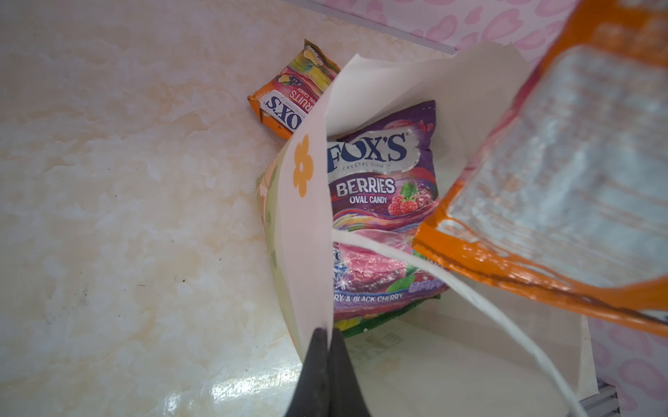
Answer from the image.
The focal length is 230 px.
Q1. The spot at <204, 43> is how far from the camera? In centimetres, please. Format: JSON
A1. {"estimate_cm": 32.6}

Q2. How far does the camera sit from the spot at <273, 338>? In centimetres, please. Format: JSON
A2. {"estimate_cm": 31.1}

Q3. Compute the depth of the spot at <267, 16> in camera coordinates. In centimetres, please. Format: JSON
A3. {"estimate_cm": 36.2}

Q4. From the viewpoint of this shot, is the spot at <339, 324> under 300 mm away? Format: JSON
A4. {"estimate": true}

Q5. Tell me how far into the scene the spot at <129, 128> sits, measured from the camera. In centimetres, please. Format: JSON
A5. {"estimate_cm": 28.5}

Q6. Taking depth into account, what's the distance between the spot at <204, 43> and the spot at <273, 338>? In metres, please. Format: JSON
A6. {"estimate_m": 0.392}

